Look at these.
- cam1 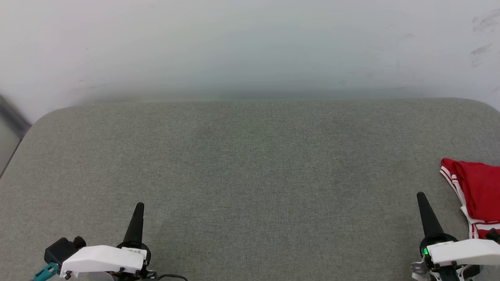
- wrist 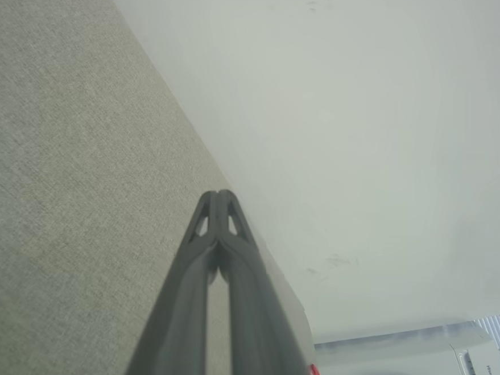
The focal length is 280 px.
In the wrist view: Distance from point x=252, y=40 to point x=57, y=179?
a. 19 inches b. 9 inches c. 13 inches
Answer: a
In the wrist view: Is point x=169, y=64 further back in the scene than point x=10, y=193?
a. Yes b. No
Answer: a
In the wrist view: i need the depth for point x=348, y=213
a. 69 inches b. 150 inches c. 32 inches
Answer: c
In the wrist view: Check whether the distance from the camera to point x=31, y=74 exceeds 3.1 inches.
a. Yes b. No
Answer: a
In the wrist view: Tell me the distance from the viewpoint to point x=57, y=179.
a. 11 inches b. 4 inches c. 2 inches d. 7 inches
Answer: d
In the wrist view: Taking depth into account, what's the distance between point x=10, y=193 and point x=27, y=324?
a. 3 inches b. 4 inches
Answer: a
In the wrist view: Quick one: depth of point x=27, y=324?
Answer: 5 inches
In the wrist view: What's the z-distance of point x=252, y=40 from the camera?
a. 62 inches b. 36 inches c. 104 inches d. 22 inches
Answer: d
